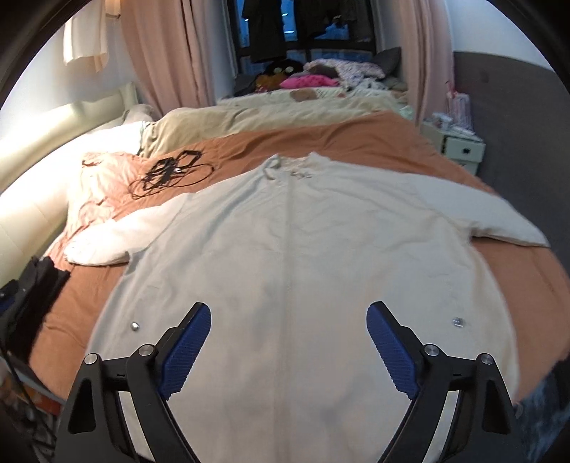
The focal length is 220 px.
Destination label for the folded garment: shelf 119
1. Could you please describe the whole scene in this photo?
A pale long-sleeved garment is spread out on a bed with a brownish-orange cover, with two dark gripper fingers in the foreground. A tangled black cable lies on the bed, and cream bedding and a pile of clothes are at the back. Curtains frame a window behind the bed, and a small white nightstand stands to the right.
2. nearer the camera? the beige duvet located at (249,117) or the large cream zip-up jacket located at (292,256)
The large cream zip-up jacket.
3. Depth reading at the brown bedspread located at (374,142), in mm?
About 694 millimetres.
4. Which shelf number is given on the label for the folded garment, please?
Shelf 119
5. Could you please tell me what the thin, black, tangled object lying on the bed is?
A coiled black cable
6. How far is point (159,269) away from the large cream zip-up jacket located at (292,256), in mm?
About 249 millimetres.
